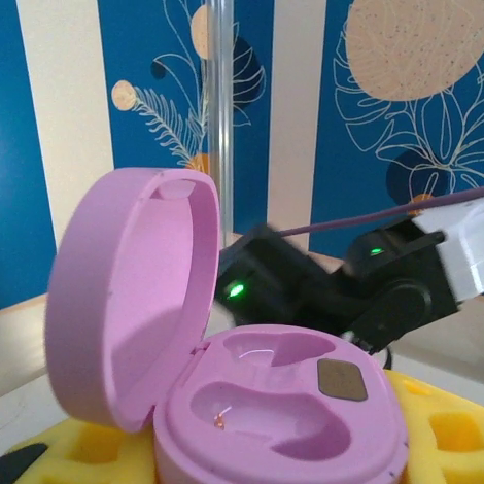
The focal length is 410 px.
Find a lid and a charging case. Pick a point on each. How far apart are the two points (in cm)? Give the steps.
Lid: pixel (132, 299), depth ≈ 6.9 cm
Charging case: pixel (276, 412), depth ≈ 6.8 cm
Difference in the image plane ≈ 3.1 cm
Depth difference = 6.9 - 6.8 = 0.1 cm
Straight-line distance = √(difference in the image plane² + depth difference²) = √(3.1² + 0.1²) = 3.1 cm
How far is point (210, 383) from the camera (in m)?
0.071
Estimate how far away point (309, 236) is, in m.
0.878
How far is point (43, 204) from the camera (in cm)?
62.3
